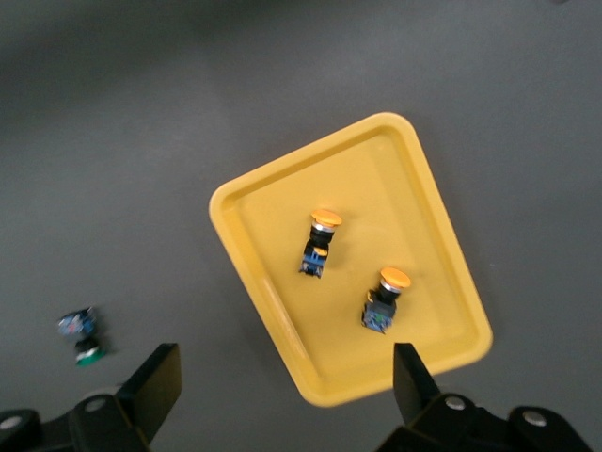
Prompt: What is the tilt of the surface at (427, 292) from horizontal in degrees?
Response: 0°.

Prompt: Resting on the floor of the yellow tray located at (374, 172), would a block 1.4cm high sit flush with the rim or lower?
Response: Yes.

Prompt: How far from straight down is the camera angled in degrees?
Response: 15°.

